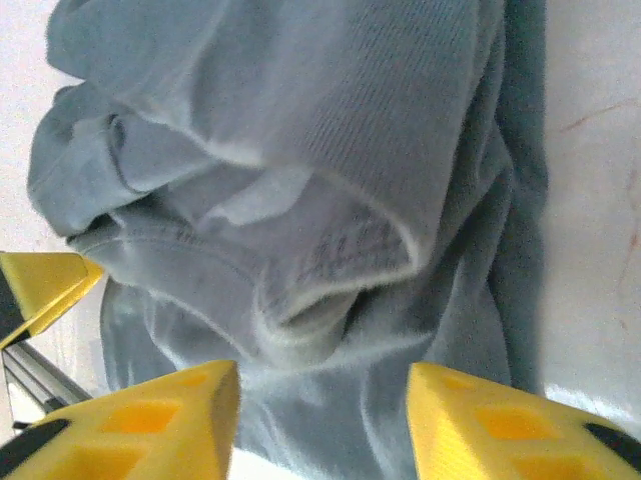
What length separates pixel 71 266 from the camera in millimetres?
212

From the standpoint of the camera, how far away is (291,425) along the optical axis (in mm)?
166

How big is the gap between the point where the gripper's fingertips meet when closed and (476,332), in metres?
0.049

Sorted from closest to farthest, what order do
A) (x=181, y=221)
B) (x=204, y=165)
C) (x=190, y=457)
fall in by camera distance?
(x=190, y=457) → (x=204, y=165) → (x=181, y=221)

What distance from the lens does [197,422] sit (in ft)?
0.224

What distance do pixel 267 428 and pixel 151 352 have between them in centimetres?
9.1

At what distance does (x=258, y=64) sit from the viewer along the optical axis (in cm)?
8.4

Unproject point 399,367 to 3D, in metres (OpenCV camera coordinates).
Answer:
(0.026, 0.042, 0.129)

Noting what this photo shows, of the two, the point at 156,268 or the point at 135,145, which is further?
the point at 156,268

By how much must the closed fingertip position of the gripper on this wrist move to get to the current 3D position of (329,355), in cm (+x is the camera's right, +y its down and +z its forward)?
(0.2, 0.2, 2.7)

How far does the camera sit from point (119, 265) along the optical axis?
0.199 metres

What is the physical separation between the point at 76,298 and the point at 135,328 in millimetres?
60

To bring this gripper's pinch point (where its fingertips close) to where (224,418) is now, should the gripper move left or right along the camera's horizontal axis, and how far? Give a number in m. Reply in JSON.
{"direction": "left", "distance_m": 0.022}

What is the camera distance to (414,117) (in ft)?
0.221

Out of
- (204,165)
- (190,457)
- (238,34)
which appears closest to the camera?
(190,457)

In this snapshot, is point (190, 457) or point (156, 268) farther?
point (156, 268)

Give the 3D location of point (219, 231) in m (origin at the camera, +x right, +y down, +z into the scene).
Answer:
(-0.038, -0.003, 0.151)

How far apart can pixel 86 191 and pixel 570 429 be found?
190 millimetres

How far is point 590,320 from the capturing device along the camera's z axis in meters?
0.108

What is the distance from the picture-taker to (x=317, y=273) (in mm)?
87

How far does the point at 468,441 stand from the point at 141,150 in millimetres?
144

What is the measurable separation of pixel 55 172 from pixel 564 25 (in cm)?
21.2

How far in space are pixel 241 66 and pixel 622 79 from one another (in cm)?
9.3

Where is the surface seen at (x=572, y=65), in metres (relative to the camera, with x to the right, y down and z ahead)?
(0.067, -0.046, 0.102)

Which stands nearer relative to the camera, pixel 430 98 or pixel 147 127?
pixel 430 98

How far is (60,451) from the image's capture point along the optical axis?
57mm

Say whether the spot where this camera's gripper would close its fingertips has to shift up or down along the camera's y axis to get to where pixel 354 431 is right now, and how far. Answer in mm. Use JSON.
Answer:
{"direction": "down", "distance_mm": 38}
